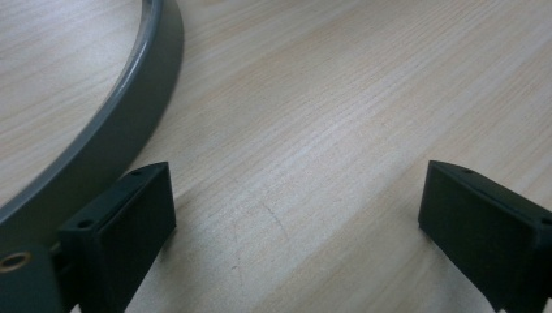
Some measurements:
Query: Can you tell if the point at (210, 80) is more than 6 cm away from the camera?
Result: yes
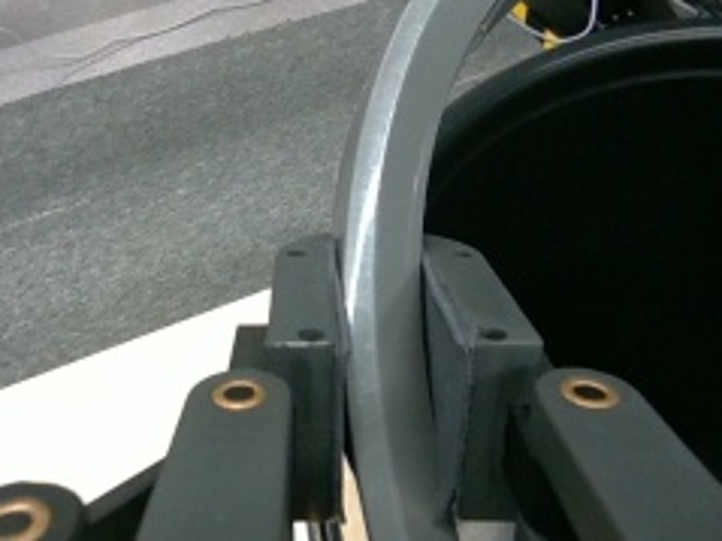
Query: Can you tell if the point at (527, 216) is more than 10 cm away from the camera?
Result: yes
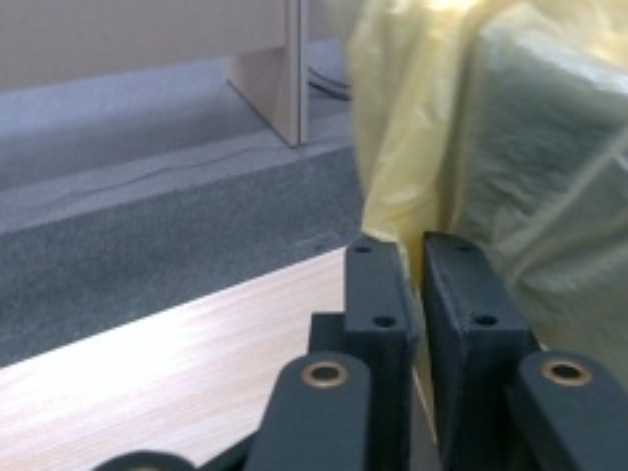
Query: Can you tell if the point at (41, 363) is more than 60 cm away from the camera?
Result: no
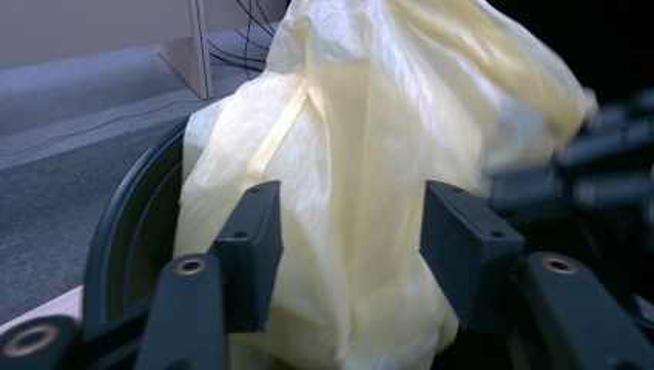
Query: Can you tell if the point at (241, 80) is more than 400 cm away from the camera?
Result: no
